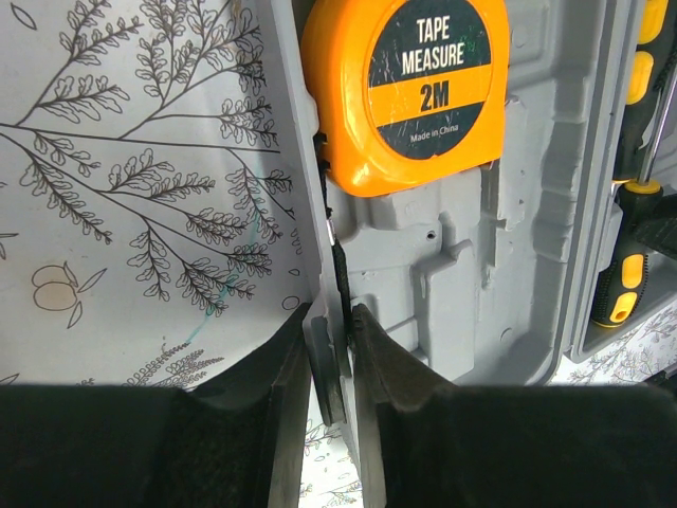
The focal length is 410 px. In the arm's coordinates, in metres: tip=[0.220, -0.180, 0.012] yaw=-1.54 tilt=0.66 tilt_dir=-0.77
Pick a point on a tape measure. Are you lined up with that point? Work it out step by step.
Tape measure: pixel (407, 74)
Going straight down, the gripper lands at: (324, 305)
Gap right in the picture: about 0.009 m
Gap up in the picture: about 0.079 m
Picture right, in the arm's axes = (cos(yaw), sin(yaw)) = (cos(-1.54), sin(-1.54)) = (0.031, -1.000)
Picture up, in the arm's axes = (-sin(yaw), cos(yaw)) = (1.000, 0.031)
Move = gap right * picture right + gap up * picture up = 0.009 * (0.031, -1.000) + 0.079 * (1.000, 0.031) = (0.079, -0.007) m
New position = tip + move = (0.220, -0.180) + (0.079, -0.007) = (0.299, -0.187) m
Length of the move = sqrt(0.079^2 + (-0.007)^2) = 0.079 m
Lined up (within 0.02 m)? 0.079 >= 0.02, so no
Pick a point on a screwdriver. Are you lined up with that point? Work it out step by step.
Screwdriver: pixel (621, 283)
Going straight down, the gripper lands at: (324, 305)
Gap right in the picture: about 0.160 m
Gap up in the picture: about -0.019 m, ignoring height (the point only appears above the landing spot because of the viewpoint)
Picture right, in the arm's axes = (cos(yaw), sin(yaw)) = (cos(-1.54), sin(-1.54)) = (0.031, -1.000)
Picture up, in the arm's axes = (-sin(yaw), cos(yaw)) = (1.000, 0.031)
Move = gap right * picture right + gap up * picture up = 0.160 * (0.031, -1.000) + (-0.019) * (1.000, 0.031) = (-0.014, -0.161) m
New position = tip + move = (0.220, -0.180) + (-0.014, -0.161) = (0.206, -0.341) m
Length of the move = sqrt((-0.014)^2 + (-0.161)^2) = 0.162 m
Lined up (within 0.02 m)? 0.162 >= 0.02, so no
